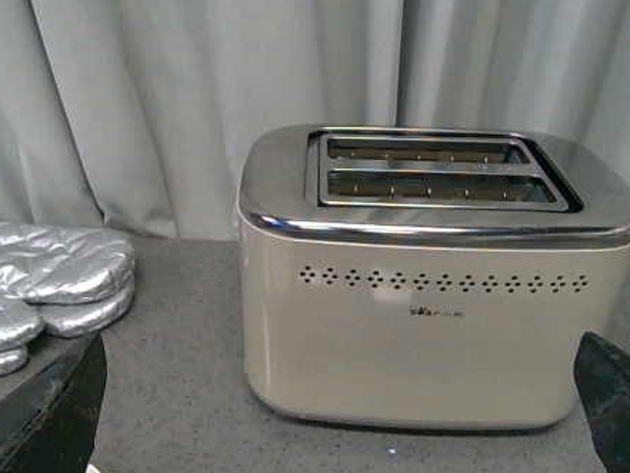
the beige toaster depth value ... 33.0 centimeters
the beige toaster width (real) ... 23.3 centimeters
